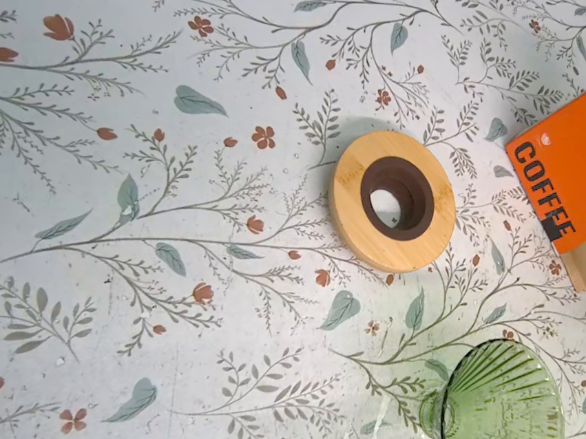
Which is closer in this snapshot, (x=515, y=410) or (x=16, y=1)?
(x=515, y=410)

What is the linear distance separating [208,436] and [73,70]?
21.9 centimetres

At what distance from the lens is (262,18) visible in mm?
375

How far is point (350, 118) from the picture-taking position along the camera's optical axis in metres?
0.371

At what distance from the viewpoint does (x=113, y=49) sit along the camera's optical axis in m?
0.338

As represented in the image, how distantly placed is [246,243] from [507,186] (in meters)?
0.241

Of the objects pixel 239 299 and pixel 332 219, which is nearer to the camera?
pixel 239 299

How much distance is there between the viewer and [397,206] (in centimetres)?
35.6

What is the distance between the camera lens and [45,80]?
12.70 inches

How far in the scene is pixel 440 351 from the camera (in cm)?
33.6

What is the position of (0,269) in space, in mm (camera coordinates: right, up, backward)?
(-145, -27, -288)

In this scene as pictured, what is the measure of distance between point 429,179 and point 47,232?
0.239 meters

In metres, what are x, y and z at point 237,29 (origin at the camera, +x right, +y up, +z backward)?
(-0.033, 0.125, -0.366)

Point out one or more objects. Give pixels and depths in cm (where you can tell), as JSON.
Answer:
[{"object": "orange filter holder", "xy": [575, 166], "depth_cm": 34.8}, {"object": "green glass dripper", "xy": [497, 423]}, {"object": "wooden ring", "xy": [392, 200]}]

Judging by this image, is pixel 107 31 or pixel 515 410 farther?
pixel 107 31

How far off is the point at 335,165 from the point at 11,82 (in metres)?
0.191

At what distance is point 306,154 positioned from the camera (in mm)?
353

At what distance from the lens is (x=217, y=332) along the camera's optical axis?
303 millimetres
